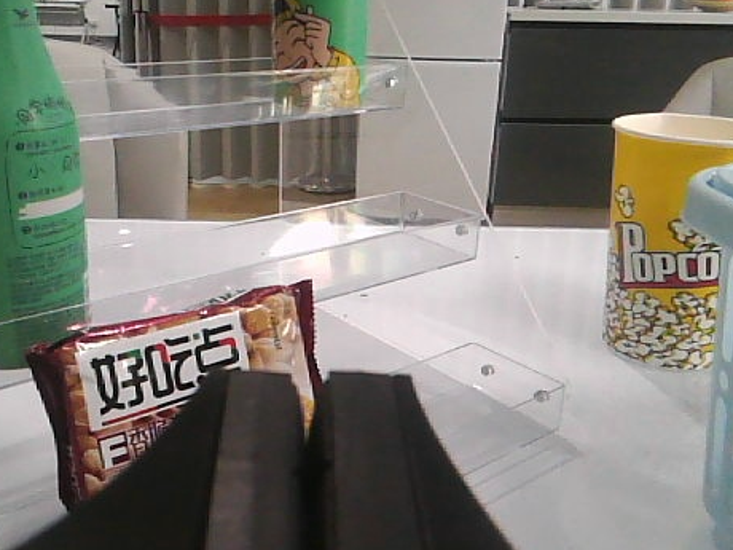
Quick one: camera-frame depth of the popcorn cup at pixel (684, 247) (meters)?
0.572 metres
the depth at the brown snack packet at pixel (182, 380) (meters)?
0.350 metres
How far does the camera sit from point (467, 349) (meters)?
0.631 metres
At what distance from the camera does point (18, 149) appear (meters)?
0.323 metres
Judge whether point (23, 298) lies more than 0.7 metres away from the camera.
Nope
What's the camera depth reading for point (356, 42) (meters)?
0.521 metres
